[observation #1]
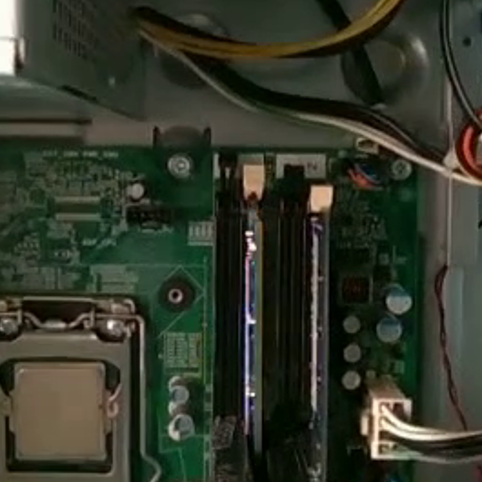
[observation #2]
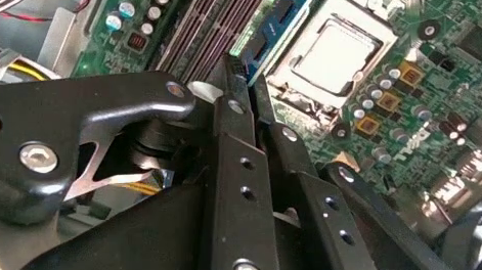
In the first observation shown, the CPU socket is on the left.
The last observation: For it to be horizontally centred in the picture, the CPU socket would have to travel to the left.
